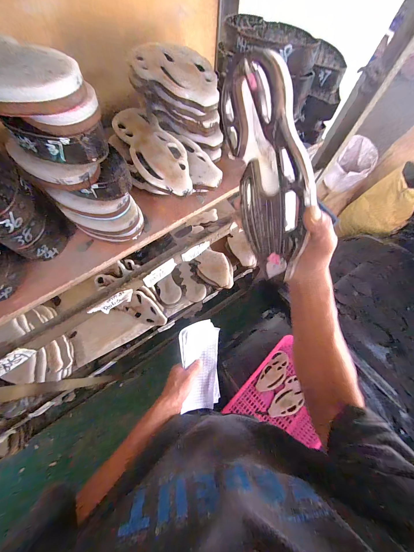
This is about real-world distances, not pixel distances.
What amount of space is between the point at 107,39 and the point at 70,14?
7.5cm

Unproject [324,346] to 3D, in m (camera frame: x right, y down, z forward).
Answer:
(0.178, 0.107, 0.336)

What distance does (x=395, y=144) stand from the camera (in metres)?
1.482

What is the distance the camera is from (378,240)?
133.6 cm

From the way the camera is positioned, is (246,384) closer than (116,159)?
No

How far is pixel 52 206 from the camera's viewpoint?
0.370 metres

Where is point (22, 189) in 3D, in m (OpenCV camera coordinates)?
(-0.253, -0.118, 0.304)

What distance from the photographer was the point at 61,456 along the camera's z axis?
120.7 centimetres

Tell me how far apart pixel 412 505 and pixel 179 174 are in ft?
1.665

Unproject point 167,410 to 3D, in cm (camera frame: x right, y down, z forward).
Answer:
(-8.1, 27.2, 45.0)

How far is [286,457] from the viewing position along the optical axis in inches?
11.17

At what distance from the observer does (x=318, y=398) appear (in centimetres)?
34.5

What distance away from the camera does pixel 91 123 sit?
25.2cm

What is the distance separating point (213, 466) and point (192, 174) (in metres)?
0.467

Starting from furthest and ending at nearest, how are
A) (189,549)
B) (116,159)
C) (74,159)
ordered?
(116,159) > (74,159) > (189,549)

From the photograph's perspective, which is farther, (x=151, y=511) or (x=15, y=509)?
(x=15, y=509)

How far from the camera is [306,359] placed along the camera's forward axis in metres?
0.356

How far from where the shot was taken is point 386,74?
14.36 inches

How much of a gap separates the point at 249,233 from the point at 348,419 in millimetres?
300

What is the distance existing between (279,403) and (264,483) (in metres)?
0.956

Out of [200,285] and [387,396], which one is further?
[387,396]

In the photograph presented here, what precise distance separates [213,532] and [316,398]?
0.774 ft

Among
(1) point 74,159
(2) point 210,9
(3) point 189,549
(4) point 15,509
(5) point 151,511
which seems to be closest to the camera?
(3) point 189,549
